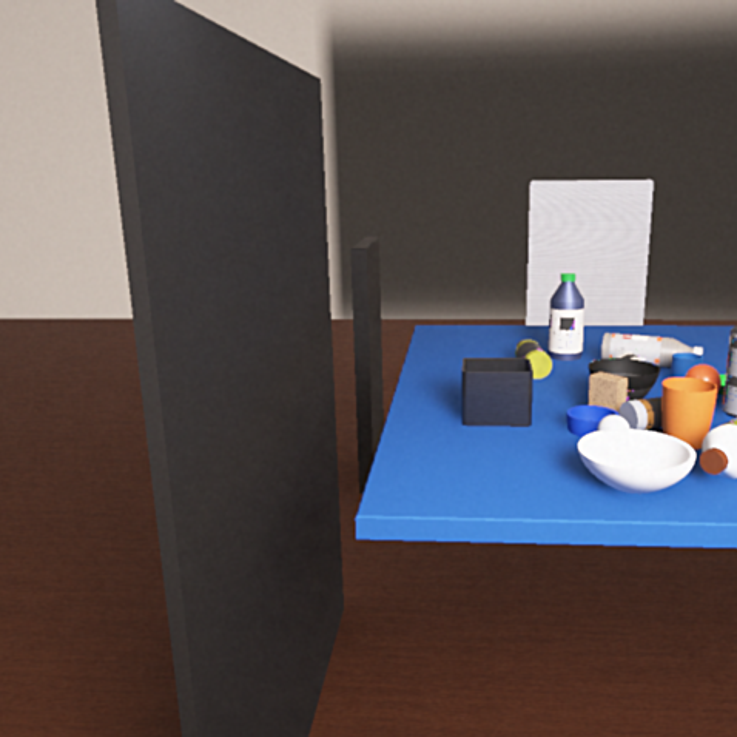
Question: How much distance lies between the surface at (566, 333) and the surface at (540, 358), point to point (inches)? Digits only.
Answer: 6

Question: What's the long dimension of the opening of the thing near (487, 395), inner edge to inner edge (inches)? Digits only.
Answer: 4

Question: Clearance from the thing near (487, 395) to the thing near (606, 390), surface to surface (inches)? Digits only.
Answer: 3

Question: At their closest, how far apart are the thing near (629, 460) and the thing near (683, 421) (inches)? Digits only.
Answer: 3

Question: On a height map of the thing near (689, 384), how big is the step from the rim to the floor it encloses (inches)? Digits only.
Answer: 3

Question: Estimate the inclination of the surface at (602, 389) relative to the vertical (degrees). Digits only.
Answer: 0

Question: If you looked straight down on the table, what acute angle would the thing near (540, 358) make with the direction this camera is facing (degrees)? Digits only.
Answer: 1

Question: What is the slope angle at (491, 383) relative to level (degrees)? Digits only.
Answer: 90

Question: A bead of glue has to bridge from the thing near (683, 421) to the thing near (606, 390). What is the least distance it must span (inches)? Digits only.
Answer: 3

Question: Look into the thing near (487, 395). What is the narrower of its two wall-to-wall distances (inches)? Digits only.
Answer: 3

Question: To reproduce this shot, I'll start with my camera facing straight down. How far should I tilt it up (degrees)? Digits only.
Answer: 74

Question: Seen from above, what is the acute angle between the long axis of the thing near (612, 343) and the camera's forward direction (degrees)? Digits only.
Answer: 63

